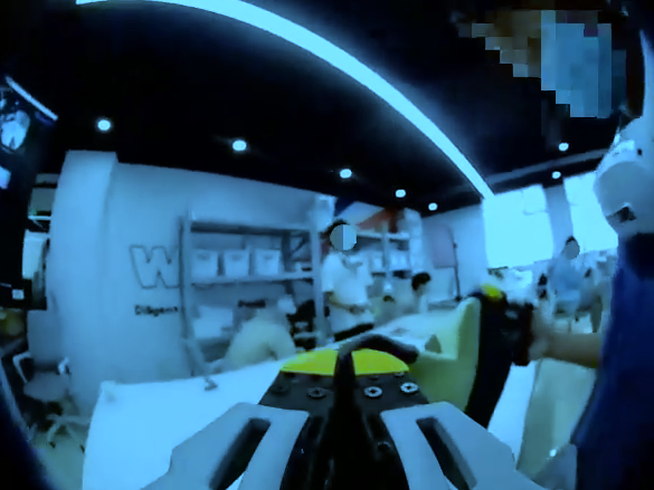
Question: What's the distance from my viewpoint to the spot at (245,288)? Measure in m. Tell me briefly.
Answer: The spot at (245,288) sits 2.85m from the camera.

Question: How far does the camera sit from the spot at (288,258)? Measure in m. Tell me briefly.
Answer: The spot at (288,258) sits 3.41m from the camera.

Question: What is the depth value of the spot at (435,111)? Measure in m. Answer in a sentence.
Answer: The distance between the lens and the spot at (435,111) is 2.53m.

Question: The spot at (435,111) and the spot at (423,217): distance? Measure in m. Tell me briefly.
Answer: The spot at (435,111) and the spot at (423,217) are 3.78m apart.

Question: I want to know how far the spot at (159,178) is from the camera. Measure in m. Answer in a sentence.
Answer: By my estimate, the spot at (159,178) is 2.26m from the camera.

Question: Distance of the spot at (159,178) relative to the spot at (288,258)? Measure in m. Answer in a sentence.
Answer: Measured in 3D, the distance from the spot at (288,258) to the spot at (159,178) is 2.13m.

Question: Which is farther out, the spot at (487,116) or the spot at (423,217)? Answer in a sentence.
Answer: Of the pair the spot at (487,116) and the spot at (423,217), the one farther out is the spot at (423,217).

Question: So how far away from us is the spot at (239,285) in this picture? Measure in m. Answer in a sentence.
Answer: The spot at (239,285) has a depth from the camera of 2.81m.

